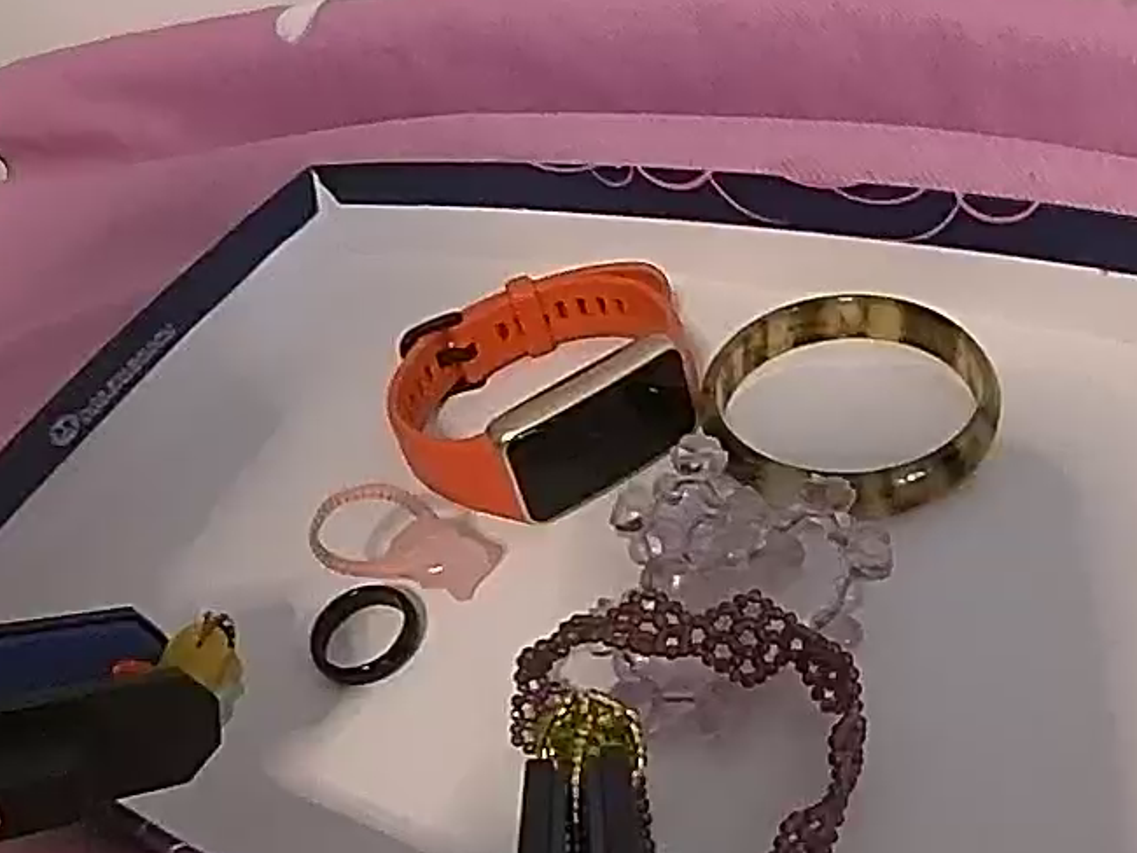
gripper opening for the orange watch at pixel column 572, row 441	0.061 m
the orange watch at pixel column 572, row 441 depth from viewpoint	0.204 m
